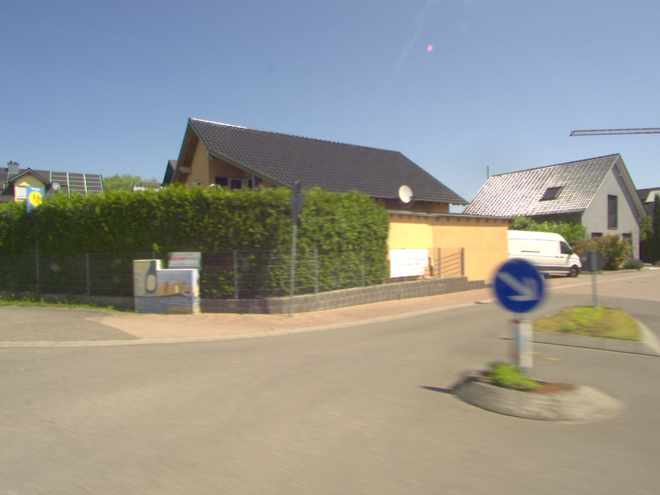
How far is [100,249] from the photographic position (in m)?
12.0

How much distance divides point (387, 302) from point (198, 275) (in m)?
6.66

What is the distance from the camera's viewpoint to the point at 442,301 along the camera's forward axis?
15.8 metres

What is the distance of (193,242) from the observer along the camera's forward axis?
1130 centimetres

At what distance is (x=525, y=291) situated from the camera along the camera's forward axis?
4.60m

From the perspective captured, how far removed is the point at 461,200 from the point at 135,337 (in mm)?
22070

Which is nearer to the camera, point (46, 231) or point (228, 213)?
point (228, 213)

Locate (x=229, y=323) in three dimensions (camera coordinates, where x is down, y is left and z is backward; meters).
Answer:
(1.73, 2.39, -9.69)

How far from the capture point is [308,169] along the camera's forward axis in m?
21.4

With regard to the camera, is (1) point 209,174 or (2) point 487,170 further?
(2) point 487,170

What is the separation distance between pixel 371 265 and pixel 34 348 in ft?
32.8

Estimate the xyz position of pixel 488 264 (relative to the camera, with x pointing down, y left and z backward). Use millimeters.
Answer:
(793, -7441, -20075)

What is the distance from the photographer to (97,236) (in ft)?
39.7

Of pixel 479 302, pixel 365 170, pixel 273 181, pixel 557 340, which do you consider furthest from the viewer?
pixel 365 170

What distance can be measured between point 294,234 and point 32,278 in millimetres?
9533

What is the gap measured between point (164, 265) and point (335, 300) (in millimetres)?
5014

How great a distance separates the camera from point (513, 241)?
23.0 m

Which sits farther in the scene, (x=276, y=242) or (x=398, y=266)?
(x=398, y=266)

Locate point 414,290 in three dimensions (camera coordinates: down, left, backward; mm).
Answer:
(1598, -3218, -16204)

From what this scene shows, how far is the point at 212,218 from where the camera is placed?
36.6 ft

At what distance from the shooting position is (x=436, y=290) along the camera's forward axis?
1729 centimetres

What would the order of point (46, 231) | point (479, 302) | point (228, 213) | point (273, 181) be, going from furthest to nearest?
point (273, 181) → point (479, 302) → point (46, 231) → point (228, 213)

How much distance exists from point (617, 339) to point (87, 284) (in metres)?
13.4
